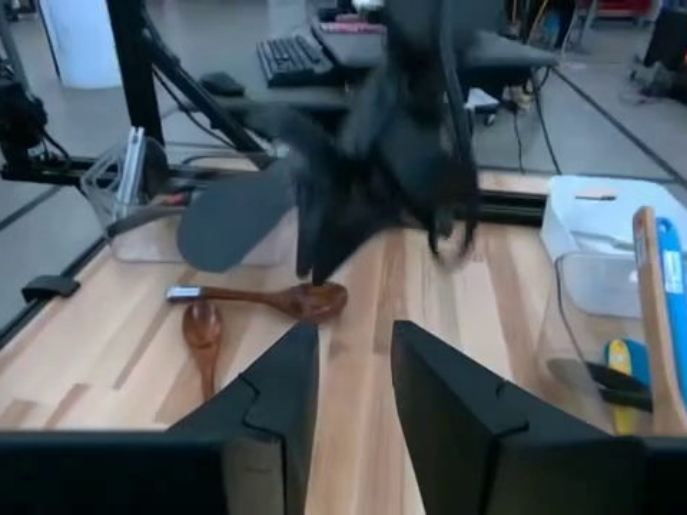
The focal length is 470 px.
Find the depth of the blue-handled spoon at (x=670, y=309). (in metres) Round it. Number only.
0.39
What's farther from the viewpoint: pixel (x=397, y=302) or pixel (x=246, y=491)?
pixel (x=397, y=302)
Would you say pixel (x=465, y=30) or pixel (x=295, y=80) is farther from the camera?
pixel (x=295, y=80)
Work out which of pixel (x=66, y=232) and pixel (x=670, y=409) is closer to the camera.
pixel (x=670, y=409)
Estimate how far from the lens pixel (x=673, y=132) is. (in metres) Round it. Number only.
3.80
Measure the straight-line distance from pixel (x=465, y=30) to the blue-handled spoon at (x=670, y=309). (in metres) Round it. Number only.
0.28
